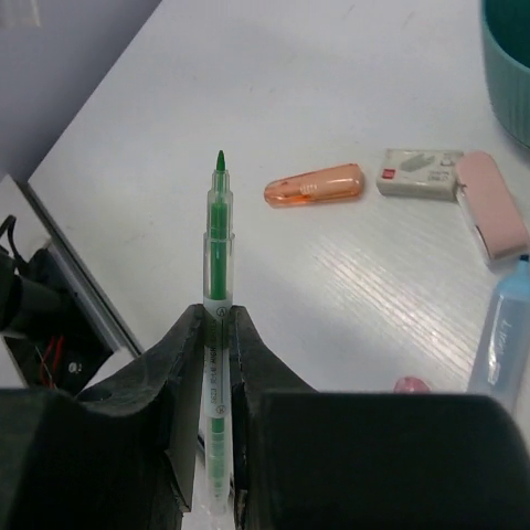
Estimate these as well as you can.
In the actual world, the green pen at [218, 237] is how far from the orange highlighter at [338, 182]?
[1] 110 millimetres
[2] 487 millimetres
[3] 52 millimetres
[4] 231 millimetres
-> 4
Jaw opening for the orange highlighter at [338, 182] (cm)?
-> 2.6 centimetres.
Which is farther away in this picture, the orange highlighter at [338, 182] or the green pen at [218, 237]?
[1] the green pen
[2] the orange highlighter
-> 2
